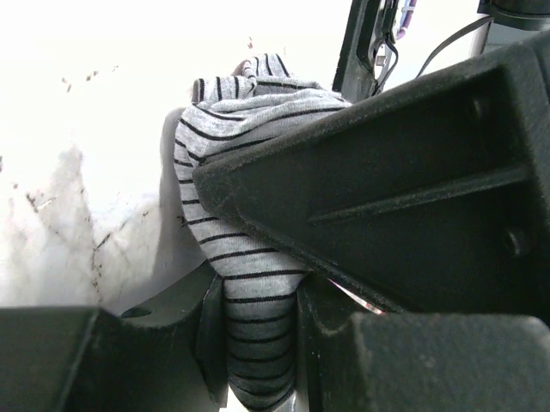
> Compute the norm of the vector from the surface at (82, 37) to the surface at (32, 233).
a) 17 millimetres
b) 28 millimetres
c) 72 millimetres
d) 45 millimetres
d)
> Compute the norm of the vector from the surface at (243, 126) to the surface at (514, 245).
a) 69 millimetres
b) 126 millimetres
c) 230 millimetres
a)
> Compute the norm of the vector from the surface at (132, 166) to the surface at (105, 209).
14 millimetres
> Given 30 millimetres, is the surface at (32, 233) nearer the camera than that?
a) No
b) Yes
a)
